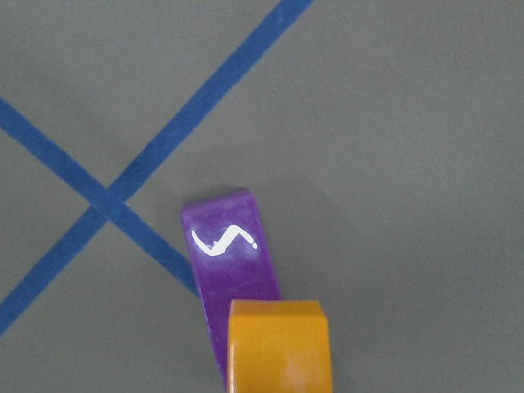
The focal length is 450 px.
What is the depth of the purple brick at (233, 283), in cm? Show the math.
Real size ≈ 3.1 cm
Endpoints: (199, 292), (274, 273)
Apparent size = sqrt((274 - 199)^2 + (292 - 273)^2) = 77 px
Distance = focal length * real size / apparent size = 450 * 3.1 / 77 = 18.1 cm
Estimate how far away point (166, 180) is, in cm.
19.9
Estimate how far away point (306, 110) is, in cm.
19.8
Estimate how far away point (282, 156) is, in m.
0.201
